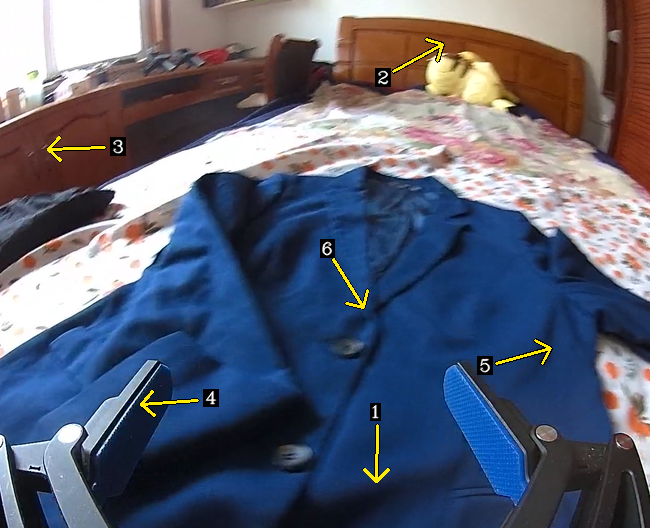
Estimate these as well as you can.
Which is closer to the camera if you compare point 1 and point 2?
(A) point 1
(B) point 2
A
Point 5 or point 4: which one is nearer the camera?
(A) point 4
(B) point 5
A
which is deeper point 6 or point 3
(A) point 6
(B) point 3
B
